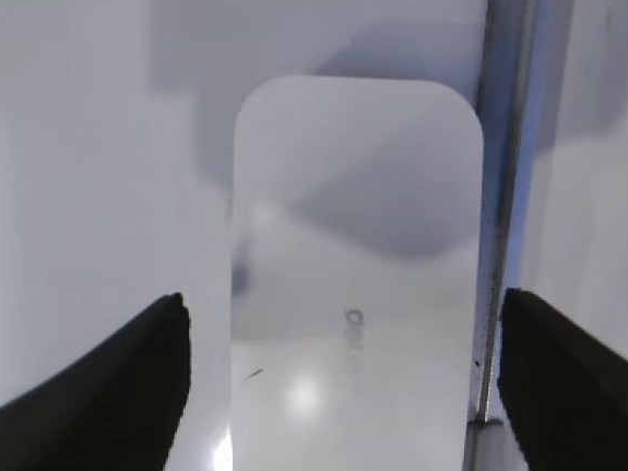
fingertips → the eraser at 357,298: 0.6 in.
